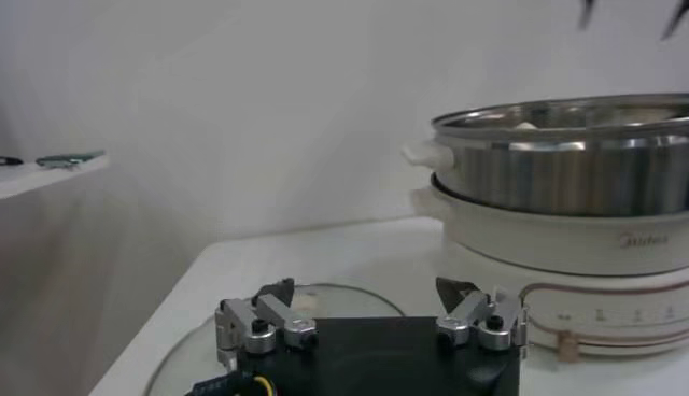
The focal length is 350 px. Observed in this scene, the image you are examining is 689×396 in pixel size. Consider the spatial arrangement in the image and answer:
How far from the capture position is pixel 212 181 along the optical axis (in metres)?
0.696

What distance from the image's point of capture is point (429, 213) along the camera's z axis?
1.318 feet

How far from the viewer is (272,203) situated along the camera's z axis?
2.349ft

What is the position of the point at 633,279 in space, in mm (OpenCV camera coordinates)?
(243, 66, 298)

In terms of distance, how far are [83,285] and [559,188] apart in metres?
0.890

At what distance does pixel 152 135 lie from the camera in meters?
0.664

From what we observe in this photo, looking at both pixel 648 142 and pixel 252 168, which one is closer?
pixel 648 142

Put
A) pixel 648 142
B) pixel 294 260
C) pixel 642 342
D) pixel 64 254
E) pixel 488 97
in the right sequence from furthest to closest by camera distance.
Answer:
pixel 64 254, pixel 488 97, pixel 294 260, pixel 642 342, pixel 648 142

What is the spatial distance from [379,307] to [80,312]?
713mm

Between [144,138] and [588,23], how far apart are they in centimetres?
84.9

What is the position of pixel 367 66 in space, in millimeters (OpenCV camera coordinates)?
(36, -247, 644)

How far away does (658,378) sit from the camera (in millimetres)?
308

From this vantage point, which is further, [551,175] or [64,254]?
[64,254]

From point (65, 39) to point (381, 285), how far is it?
0.681 metres

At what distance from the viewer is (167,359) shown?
402mm

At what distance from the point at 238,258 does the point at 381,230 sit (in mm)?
271

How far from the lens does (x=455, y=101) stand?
0.671 metres

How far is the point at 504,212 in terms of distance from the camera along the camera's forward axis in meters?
0.318

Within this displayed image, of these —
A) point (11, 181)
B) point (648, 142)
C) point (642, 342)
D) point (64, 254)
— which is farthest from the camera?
point (64, 254)

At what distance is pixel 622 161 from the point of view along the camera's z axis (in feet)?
0.865

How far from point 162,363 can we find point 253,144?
40.6 centimetres

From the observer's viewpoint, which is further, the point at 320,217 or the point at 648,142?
the point at 320,217

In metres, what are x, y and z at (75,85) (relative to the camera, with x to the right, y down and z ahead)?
(-0.491, -0.209, 0.632)
